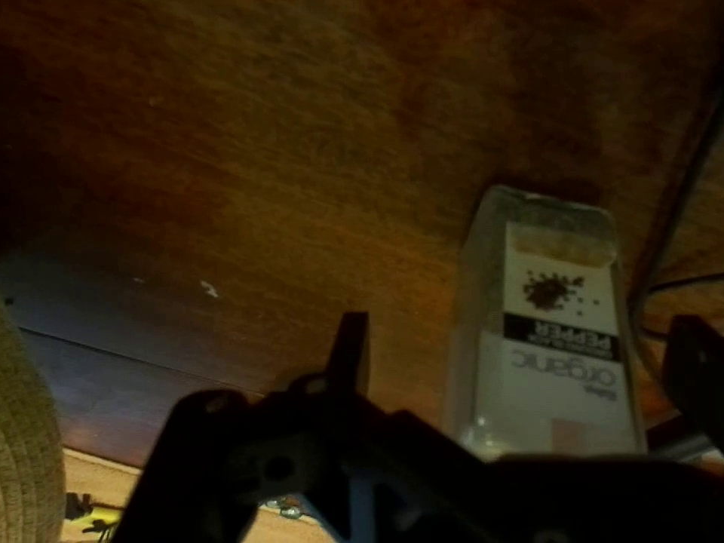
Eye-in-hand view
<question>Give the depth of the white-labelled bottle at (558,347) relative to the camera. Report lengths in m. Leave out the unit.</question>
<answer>0.13</answer>
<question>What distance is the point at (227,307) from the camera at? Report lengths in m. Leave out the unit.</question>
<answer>0.25</answer>
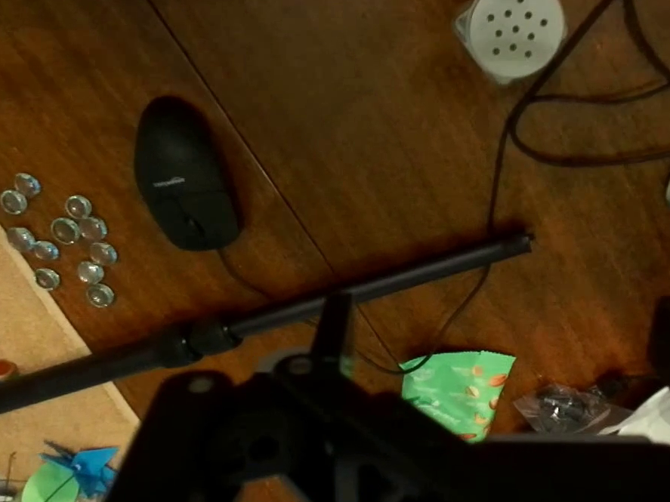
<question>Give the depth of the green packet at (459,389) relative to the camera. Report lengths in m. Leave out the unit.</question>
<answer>0.42</answer>
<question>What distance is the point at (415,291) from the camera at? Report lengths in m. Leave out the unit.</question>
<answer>0.40</answer>
